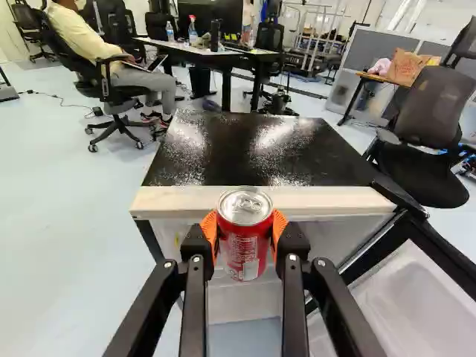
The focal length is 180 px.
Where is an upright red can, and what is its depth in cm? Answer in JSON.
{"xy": [242, 250], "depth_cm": 17.0}
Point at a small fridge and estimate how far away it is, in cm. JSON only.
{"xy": [256, 153], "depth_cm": 38.4}
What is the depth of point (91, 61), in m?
1.215
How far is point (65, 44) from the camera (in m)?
1.121
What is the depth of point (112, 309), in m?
0.788
